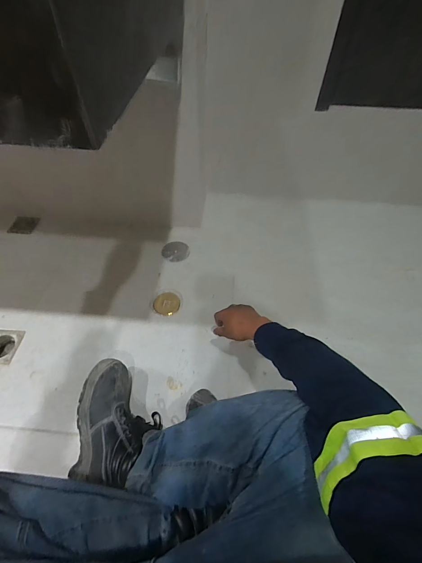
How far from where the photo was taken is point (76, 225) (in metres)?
1.11

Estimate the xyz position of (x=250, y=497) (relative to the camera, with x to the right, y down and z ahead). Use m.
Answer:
(0.054, 0.293, 0.390)

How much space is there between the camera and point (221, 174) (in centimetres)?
125.4

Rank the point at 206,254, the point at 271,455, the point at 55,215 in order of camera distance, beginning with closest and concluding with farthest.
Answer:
the point at 271,455, the point at 206,254, the point at 55,215

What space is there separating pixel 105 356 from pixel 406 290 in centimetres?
109.4

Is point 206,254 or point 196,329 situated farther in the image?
point 206,254

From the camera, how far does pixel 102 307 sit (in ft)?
2.89

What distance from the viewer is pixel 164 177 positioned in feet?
3.03

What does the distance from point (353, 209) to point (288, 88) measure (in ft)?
1.65

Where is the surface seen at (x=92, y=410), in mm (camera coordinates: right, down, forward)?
(-247, 267, 597)

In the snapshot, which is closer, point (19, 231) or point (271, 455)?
point (271, 455)

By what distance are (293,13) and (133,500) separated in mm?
1255

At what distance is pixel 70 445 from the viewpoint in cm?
66.6

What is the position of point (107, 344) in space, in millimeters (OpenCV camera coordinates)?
(-292, 177, 809)

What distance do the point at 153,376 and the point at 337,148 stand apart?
3.379ft

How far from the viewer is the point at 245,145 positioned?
117.3 cm

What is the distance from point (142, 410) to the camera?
27.86 inches

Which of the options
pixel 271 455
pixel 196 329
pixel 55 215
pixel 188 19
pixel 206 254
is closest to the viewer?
pixel 271 455

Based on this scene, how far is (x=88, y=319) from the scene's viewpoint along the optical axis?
85.4 centimetres

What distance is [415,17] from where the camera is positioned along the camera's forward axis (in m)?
0.72

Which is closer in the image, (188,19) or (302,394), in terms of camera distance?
(302,394)

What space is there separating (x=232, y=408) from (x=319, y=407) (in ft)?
0.52

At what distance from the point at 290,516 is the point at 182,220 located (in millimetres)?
902
